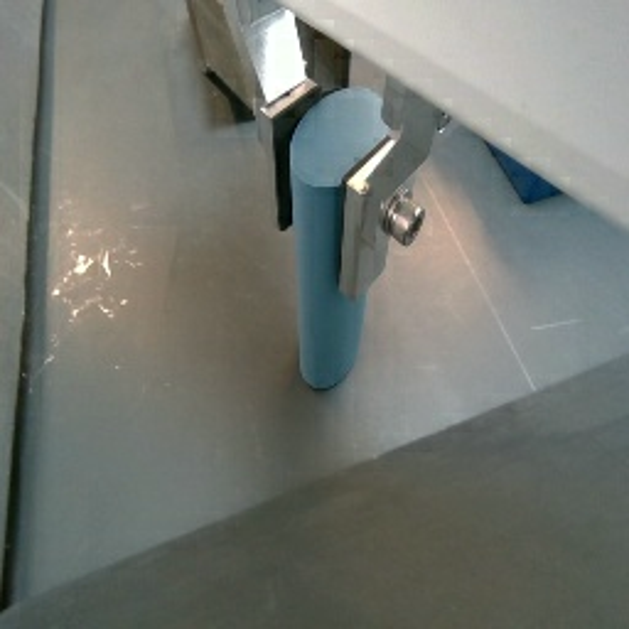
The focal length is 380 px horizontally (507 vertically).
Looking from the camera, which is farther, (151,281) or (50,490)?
(151,281)

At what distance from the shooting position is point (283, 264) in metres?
0.229

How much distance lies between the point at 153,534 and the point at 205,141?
7.74 inches

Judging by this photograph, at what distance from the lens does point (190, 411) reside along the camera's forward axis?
0.191m

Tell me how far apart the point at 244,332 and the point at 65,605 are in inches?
4.54

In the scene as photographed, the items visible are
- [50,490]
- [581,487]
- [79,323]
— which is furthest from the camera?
[79,323]

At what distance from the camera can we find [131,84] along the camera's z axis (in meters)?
0.301

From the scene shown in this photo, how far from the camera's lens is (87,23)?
13.27 inches

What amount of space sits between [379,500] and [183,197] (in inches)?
7.35

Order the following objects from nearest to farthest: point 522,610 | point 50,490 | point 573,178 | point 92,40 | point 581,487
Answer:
point 573,178
point 522,610
point 581,487
point 50,490
point 92,40

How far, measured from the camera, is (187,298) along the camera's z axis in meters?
0.219

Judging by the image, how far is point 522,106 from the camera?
0.065m

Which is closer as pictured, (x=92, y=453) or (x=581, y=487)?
(x=581, y=487)

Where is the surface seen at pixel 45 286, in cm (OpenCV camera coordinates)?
(-15.3, -1.2, 22.1)

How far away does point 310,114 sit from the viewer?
13.1 cm

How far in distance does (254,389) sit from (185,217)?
0.102 meters

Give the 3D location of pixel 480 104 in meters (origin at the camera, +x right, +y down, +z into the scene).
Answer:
(0.032, -0.029, 0.070)

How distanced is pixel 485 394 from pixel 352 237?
119 millimetres

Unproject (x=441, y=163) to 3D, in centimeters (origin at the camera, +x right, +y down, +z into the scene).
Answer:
(9.3, -7.9, 26.6)

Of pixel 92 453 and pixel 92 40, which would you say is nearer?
pixel 92 453

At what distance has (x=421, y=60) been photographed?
0.247 feet

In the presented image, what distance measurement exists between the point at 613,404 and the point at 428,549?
0.349ft

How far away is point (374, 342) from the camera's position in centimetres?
20.8
